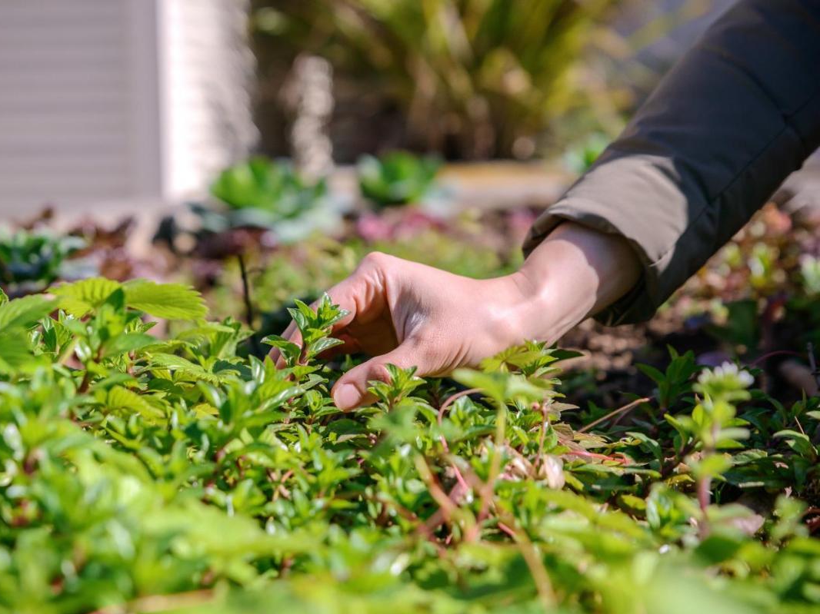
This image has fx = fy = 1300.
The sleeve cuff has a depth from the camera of seventy-six centimetres.
